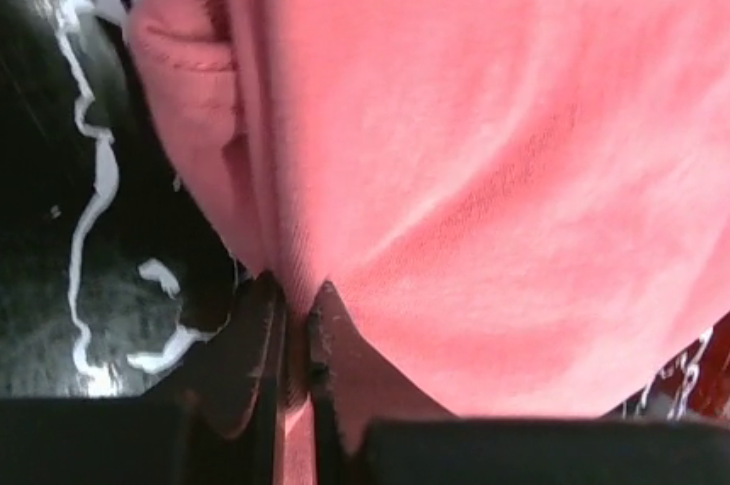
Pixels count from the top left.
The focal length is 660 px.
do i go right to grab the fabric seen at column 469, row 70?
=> Yes
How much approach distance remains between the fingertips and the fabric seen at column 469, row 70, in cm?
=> The fabric seen at column 469, row 70: 3 cm.
